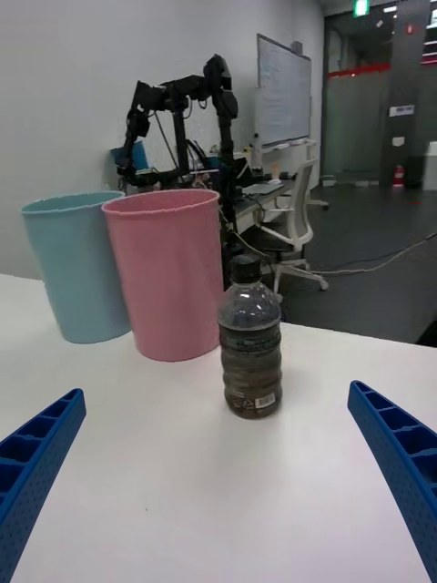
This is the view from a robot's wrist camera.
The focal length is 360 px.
Of the bottle at pixel x=248, y=339 and the pink bin at pixel x=168, y=269, which lies nearer to the camera? Tell me briefly.
the bottle
Distance between the bottle at pixel x=248, y=339 and the spot at x=288, y=176 please
Tell me briefly.
Approximately 289.5 centimeters.
Which one is more distant from the lens: the spot at x=387, y=121 or the spot at x=299, y=535? Tell me briefly.
The spot at x=387, y=121 is further.
Tell me the distance from the camera to the spot at x=106, y=318. Tell me briefly.
Roughly 58.3 centimeters.
